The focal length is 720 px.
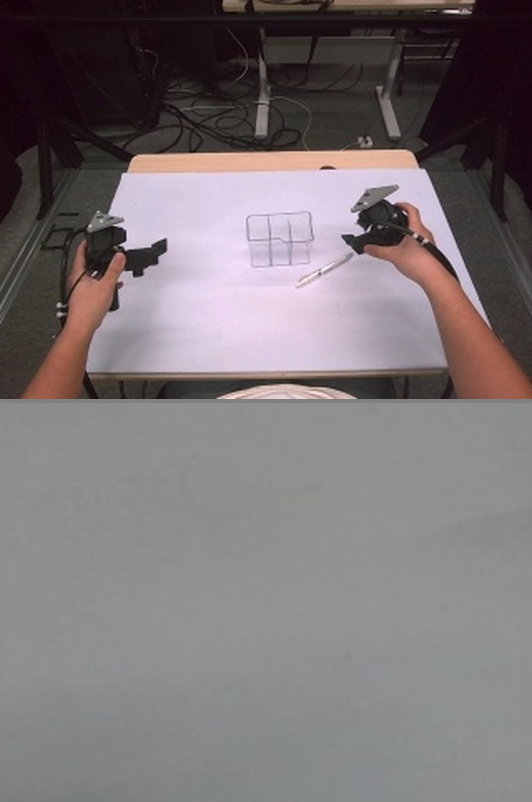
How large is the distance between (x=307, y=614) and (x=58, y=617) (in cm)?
8.7

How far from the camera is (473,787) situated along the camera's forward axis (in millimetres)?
232

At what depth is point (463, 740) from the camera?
24.2cm

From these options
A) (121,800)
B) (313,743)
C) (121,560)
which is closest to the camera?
(121,800)

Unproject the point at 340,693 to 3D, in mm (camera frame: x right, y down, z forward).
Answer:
(24, 31, 242)

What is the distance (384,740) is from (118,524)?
0.398 feet

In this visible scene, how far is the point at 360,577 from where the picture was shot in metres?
0.276

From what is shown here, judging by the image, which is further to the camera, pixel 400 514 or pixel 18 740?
pixel 400 514

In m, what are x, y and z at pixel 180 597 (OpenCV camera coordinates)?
(-0.030, -0.001, 0.251)

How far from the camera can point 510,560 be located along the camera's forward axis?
299 mm

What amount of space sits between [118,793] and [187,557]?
0.308ft

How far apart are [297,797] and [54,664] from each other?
8.6 cm

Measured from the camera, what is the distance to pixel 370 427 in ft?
1.086

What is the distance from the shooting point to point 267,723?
228 mm

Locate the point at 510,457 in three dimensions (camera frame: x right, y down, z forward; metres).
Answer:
(0.107, -0.064, 0.340)

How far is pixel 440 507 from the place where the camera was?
0.309 meters

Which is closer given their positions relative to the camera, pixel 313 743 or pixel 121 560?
pixel 313 743

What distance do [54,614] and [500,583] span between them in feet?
0.555

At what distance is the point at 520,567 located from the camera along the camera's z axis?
29.8 centimetres

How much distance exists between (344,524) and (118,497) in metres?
0.089

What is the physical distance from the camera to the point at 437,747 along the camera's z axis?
238 millimetres

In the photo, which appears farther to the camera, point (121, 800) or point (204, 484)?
point (204, 484)

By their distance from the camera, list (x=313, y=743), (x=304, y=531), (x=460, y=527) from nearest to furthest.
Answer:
(x=313, y=743) → (x=304, y=531) → (x=460, y=527)
